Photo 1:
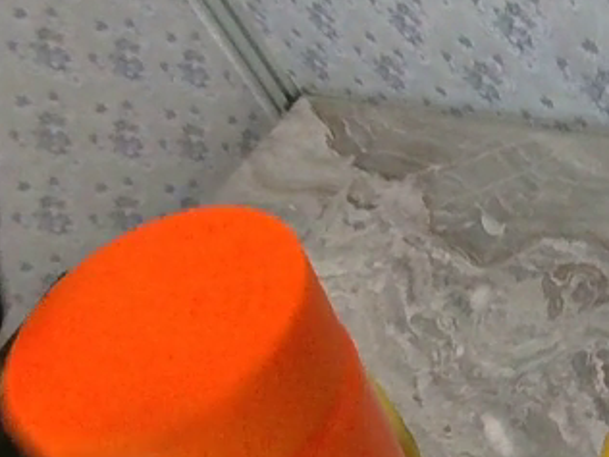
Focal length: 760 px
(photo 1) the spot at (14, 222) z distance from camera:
0.768m
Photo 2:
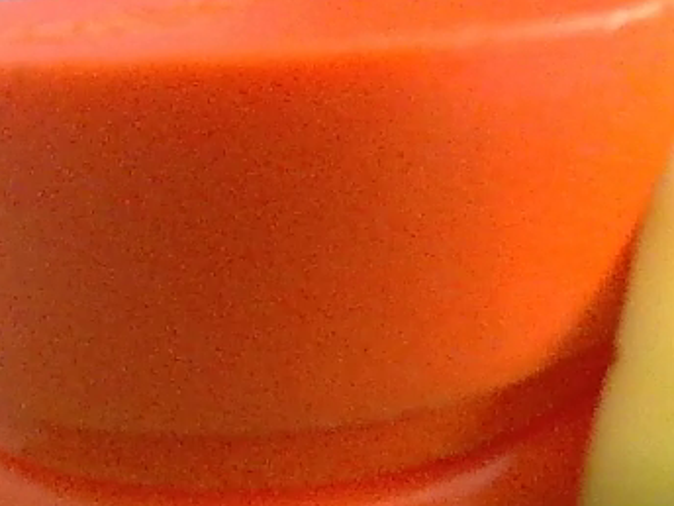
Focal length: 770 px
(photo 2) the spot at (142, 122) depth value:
0.033m
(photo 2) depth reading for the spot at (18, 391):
0.042m
